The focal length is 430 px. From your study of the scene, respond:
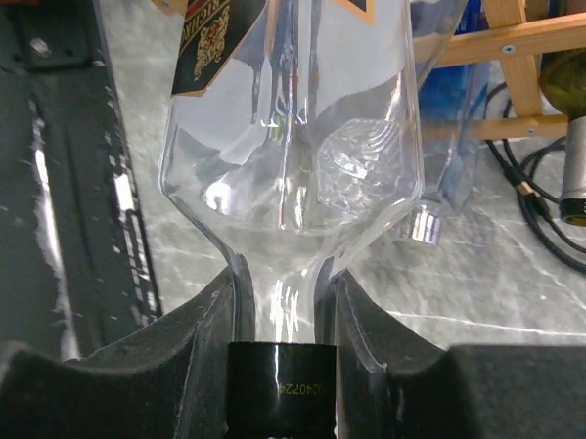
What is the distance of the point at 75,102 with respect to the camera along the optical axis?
363 mm

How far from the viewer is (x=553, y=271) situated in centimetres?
41.5

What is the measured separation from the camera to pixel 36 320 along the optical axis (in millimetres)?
321

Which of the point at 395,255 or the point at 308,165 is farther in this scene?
the point at 395,255

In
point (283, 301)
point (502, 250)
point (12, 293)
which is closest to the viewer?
point (283, 301)

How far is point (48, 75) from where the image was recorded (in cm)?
36.2

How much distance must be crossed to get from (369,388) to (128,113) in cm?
36.6

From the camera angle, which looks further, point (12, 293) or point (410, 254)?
point (410, 254)

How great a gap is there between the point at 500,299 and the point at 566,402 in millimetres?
414

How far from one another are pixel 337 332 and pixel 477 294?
12.86 inches

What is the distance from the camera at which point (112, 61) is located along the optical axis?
1.249 feet

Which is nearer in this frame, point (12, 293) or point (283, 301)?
point (283, 301)

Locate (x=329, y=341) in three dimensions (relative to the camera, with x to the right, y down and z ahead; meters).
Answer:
(0.010, 0.033, 0.115)

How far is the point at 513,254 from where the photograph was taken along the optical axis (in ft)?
1.349

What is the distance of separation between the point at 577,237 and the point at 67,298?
48.2 centimetres

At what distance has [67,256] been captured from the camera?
1.103 ft

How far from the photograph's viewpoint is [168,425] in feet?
0.222

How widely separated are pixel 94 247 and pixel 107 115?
11.4cm

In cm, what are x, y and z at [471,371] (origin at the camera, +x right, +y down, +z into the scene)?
(1.4, 1.2, 3.3)

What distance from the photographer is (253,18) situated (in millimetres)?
120

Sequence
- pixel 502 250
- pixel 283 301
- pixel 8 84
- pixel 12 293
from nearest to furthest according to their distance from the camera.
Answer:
1. pixel 283 301
2. pixel 12 293
3. pixel 8 84
4. pixel 502 250

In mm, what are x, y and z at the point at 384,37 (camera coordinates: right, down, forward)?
(29, -56, 131)

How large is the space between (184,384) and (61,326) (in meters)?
0.297
